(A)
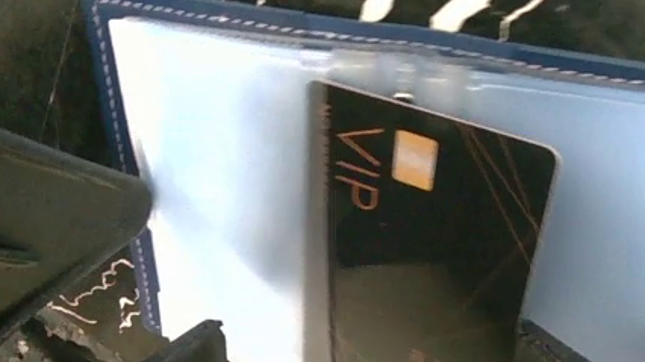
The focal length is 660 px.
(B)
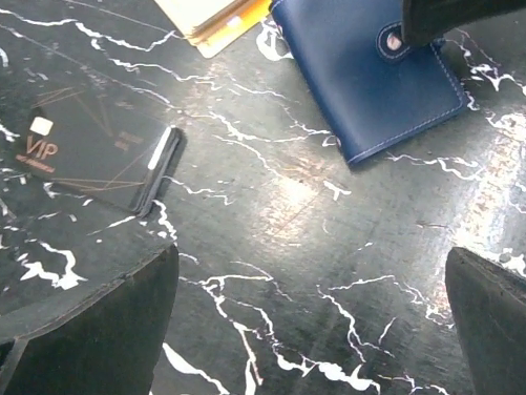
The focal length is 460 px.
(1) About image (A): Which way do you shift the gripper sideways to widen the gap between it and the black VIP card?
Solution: left
